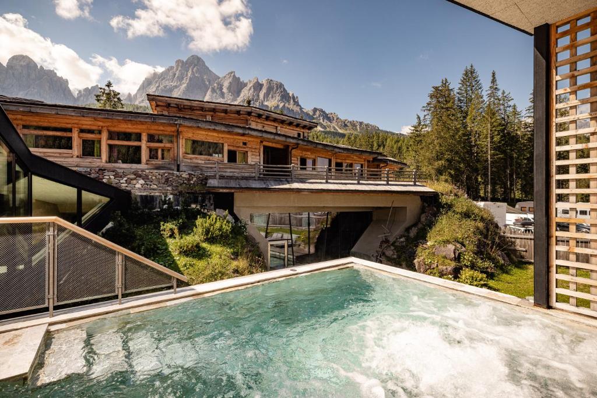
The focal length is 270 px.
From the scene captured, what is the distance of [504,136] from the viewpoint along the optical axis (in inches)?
1572

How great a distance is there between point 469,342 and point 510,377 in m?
1.00

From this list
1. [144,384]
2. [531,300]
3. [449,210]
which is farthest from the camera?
[449,210]

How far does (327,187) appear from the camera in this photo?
596 inches

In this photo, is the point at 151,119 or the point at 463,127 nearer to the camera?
the point at 151,119

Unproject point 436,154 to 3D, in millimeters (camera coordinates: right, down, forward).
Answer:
(19802, -6364, 38156)

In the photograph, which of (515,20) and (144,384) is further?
(515,20)

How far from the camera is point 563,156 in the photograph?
38.6 metres

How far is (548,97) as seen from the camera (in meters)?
5.77

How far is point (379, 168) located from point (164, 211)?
80.3 ft

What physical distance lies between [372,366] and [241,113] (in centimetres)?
2060

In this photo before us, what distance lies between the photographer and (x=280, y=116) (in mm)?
23672

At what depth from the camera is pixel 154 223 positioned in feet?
39.4

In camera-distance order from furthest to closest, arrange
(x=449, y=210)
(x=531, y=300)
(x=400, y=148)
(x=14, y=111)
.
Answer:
(x=400, y=148), (x=449, y=210), (x=14, y=111), (x=531, y=300)

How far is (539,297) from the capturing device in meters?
6.11

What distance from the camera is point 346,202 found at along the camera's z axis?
1712 centimetres

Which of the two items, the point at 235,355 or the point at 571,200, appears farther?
the point at 571,200

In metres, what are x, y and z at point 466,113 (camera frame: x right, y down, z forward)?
(26.18, -13.39, 41.50)

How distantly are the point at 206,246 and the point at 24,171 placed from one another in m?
5.91

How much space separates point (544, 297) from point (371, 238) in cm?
1413

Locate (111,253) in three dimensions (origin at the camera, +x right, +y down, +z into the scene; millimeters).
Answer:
(-4039, 1184, 5742)

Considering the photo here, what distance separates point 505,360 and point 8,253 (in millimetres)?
8816

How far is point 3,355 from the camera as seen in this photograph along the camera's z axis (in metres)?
4.04
